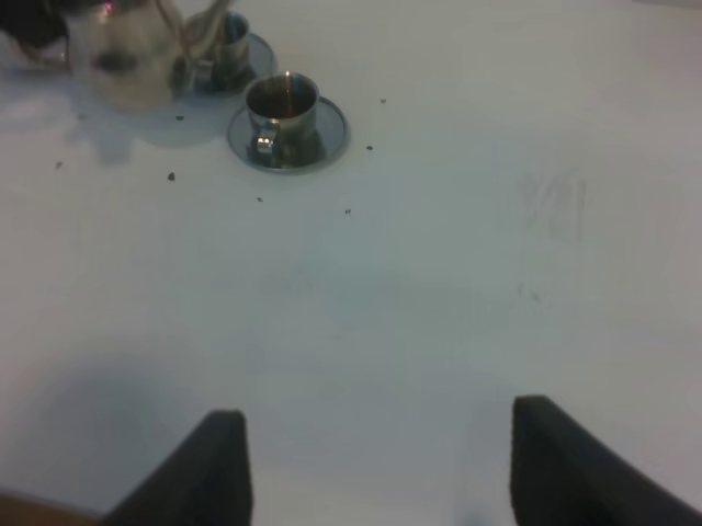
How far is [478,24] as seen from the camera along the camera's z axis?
0.64 m

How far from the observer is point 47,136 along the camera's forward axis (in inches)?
21.20

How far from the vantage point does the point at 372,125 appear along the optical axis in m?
0.55

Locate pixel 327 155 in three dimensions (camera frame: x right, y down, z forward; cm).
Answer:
(-2.0, -8.5, 51.9)

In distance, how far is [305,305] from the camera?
0.44 meters

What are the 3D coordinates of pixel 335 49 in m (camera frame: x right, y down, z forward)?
(-0.017, -0.196, 0.614)

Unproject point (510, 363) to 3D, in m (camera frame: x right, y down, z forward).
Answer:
(0.096, 0.061, 0.410)

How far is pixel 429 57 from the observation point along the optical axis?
608mm

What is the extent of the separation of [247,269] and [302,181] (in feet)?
0.30

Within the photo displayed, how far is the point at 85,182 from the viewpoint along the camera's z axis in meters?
0.51

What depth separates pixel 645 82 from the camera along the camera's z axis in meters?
0.59

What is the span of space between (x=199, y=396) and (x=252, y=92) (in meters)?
0.23

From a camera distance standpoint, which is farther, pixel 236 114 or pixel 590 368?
pixel 236 114

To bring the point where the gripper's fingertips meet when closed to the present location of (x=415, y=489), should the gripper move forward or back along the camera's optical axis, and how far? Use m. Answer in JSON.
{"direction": "forward", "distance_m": 0.241}

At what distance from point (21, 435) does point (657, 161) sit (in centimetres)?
48.0

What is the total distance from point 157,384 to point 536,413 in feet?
1.08

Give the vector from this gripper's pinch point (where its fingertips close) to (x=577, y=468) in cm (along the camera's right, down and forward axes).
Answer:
(2.7, -0.3, -3.1)

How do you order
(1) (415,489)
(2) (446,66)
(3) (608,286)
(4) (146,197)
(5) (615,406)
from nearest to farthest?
1. (1) (415,489)
2. (5) (615,406)
3. (3) (608,286)
4. (4) (146,197)
5. (2) (446,66)

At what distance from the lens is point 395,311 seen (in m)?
0.43

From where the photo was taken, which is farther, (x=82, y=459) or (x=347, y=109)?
(x=347, y=109)

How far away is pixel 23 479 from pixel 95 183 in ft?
0.74

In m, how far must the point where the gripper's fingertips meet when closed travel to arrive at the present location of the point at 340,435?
0.27

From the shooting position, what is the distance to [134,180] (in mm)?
508

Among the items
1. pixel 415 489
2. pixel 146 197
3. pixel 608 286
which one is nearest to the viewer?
pixel 415 489

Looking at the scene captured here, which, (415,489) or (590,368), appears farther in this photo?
(590,368)

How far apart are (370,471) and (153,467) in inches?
4.69

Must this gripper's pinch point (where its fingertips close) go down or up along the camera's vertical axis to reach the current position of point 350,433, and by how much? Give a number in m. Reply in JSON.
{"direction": "down", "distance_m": 0.067}
